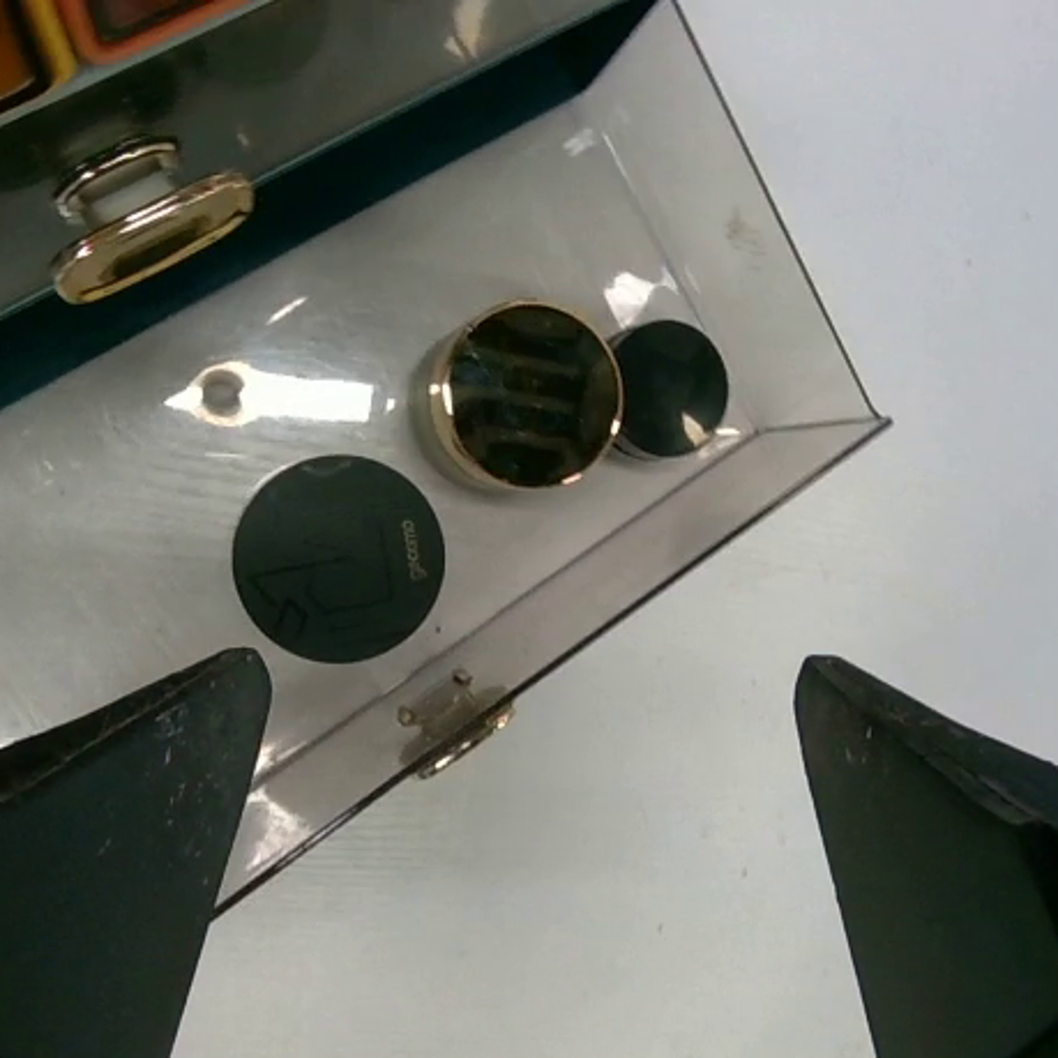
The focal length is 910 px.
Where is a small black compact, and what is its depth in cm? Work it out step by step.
Location: (674, 374)
Edges: (669, 321), (673, 457)
Span in the image = √((673 − 669)² + (457 − 321)²) = 136 px
Actual span ≈ 4.4 cm
Depth = focal length × actual span ÷ span in the image = 910 × 4.4 ÷ 136 = 29.4 cm
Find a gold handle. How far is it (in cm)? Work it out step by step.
Location: (171, 229)
Edges: (57, 285), (253, 187)
Span in the image = √((253 − 57)² + (285 − 187)²) = 219 px
Actual span ≈ 3.8 cm
Depth = focal length × actual span ÷ span in the image = 910 × 3.8 ÷ 219 = 15.8 cm
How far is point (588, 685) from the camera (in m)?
0.325
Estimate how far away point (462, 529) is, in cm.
30.8
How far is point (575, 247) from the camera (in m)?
0.317
